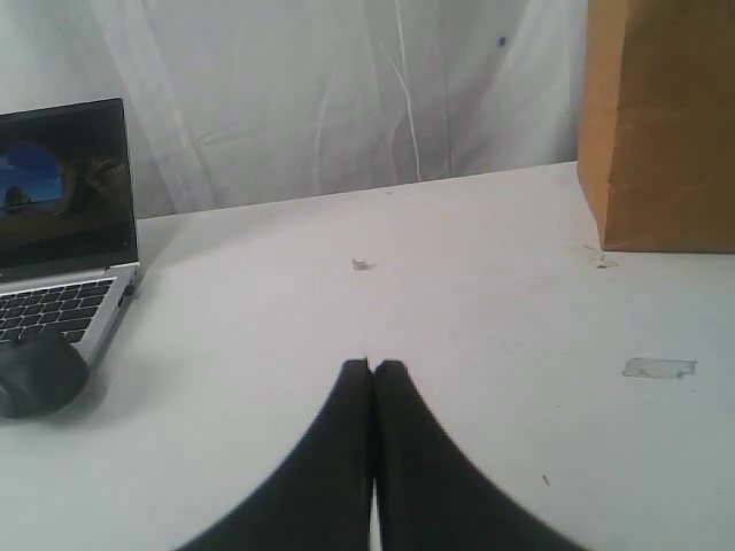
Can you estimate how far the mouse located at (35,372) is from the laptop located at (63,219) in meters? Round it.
0.25
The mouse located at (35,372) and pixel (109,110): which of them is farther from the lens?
pixel (109,110)
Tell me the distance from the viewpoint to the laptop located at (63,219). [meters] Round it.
0.63
